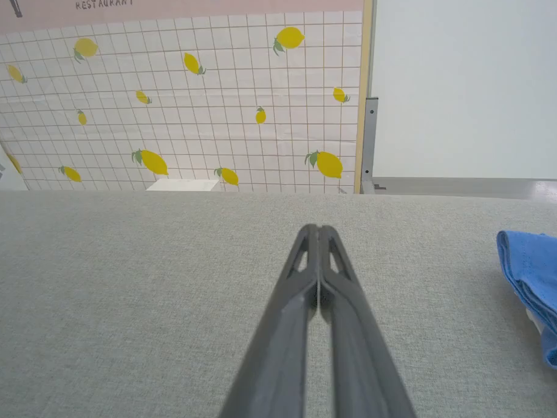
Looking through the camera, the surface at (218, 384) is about 21.3 centimeters away.
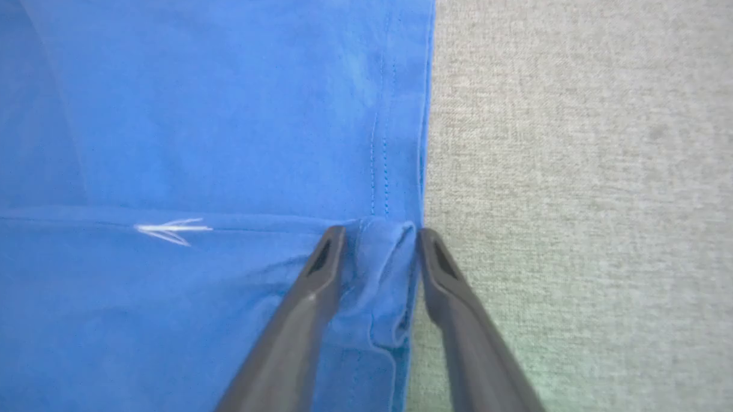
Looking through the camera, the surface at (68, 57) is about 13.7 centimeters away.
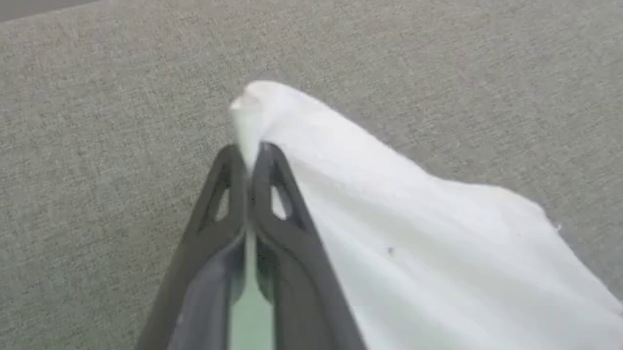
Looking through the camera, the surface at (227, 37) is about 17.9 centimeters away.
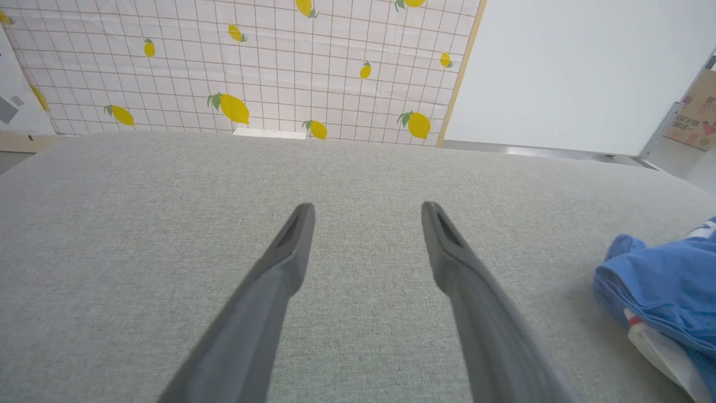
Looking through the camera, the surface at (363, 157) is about 36.0 centimeters away.
